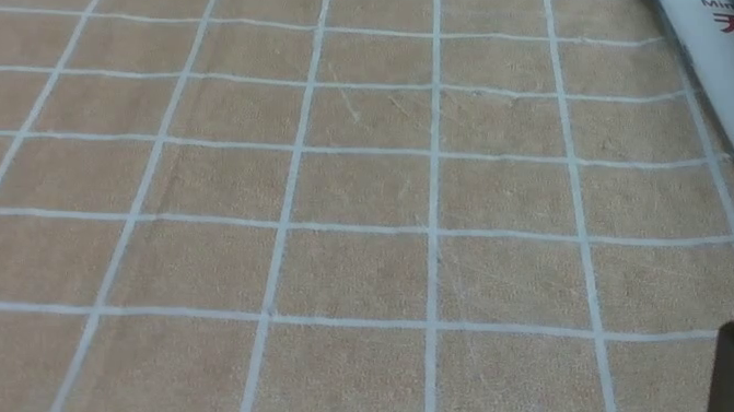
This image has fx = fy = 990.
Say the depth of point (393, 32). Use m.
0.440 metres
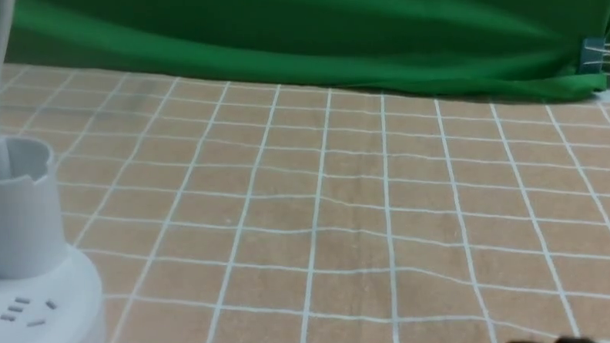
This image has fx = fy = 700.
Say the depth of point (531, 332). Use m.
0.362 metres
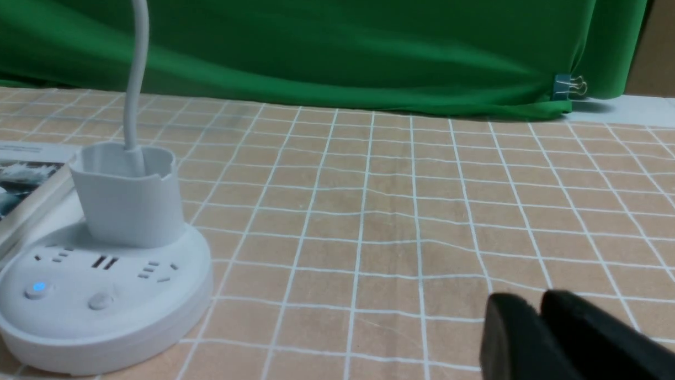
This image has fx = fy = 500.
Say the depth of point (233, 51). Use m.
0.624 metres
